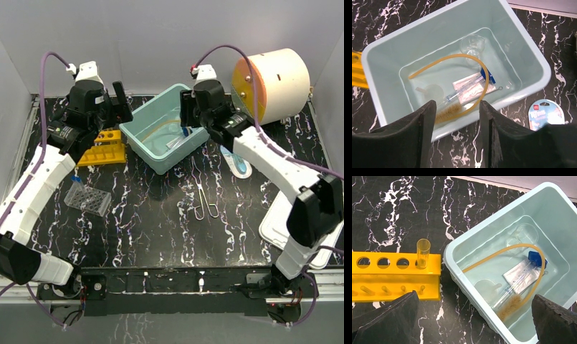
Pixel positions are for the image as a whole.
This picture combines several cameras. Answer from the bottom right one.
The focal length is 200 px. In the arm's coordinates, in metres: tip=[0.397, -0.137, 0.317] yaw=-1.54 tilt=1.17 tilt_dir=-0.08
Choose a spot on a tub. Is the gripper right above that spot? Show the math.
Tub: at (569, 217)
Going straight down, the gripper lands at: (440, 318)
Error right in the image ≈ 0.250 m
Error up in the image ≈ 0.205 m
Image right, in the arm's axes = (cos(yaw), sin(yaw)) = (cos(-1.54), sin(-1.54)) = (0.031, -1.000)
Image up, in the arm's axes = (-sin(yaw), cos(yaw)) = (1.000, 0.031)
Move = error right × image right + error up × image up = 0.250 × (0.031, -1.000) + 0.205 × (1.000, 0.031) = (0.213, -0.244) m
Target = tip + move = (0.397, -0.137) + (0.213, -0.244) = (0.610, -0.381) m
Distance to move = √(0.213² + (-0.244)²) = 0.324 m
Lined up (within 0.02 m)? 0.324 ≥ 0.02, so no
